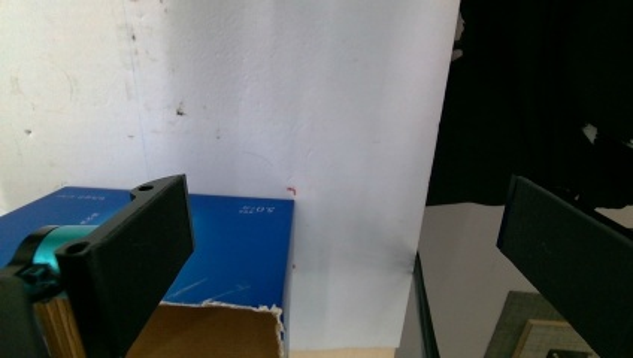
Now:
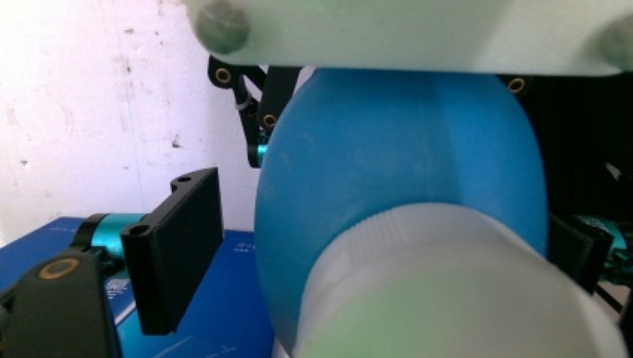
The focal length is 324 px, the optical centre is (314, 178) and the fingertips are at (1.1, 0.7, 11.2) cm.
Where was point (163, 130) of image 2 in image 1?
[167, 98]
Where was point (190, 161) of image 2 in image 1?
[194, 129]
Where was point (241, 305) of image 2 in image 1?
[251, 254]
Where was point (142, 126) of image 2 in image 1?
[147, 94]
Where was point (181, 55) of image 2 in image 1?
[185, 23]
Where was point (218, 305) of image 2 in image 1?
[230, 254]
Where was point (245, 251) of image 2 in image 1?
[251, 212]
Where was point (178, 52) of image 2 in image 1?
[182, 20]
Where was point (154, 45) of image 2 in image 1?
[159, 13]
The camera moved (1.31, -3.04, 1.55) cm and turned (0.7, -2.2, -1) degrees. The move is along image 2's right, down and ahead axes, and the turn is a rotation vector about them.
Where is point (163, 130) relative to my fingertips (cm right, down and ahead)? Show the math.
Match in image 1: (167, 98)
Lens distortion: small
With the camera's turn undone = (167, 98) rotated by (-0.7, 2.2, 1) degrees = (184, 101)
Disparity in y = 101 − 130 = -29 px
Pixels from centre = 101 − 178 = -77 px
Depth = (focal length × move down − pixels from centre × move ahead) / disparity = (324 × (-3.04) − (-77) × 1.55) / (-29) = (-984.96 − (-119.35)) / (-29) = -865.61 / (-29) = 29.8 cm
Right of the camera ≈ -14.1 cm
Down from the camera ≈ -4.4 cm
From the fingertips = (right, down, depth) − fingertips = (-14.1, -4.4, 29.8) − (1.1, 0.7, 11.2) = (-15.2, -5.1, 18.6) cm
Would the fingertips close on that exact spot? no
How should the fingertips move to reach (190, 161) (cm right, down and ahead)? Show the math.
Match in image 1: (194, 129)
Lens distortion: small
With the camera's turn undone = (194, 129) rotated by (-0.7, 2.2, 1) degrees = (209, 132)
Disparity in y = 132 − 161 = -29 px
Pixels from centre = 132 − 178 = -46 px
Depth = (focal length × move down − pixels from centre × move ahead) / disparity = (324 × (-3.04) − (-46) × 1.55) / (-29) = (-984.96 − (-71.3)) / (-29) = -913.66 / (-29) = 31.5 cm
Right of the camera ≈ -12.2 cm
Down from the camera ≈ -1.6 cm
From the fingertips = (right, down, depth) − fingertips = (-12.2, -1.6, 31.5) − (1.1, 0.7, 11.2) = (-13.3, -2.3, 20.3) cm
Would the fingertips close on that exact spot? no
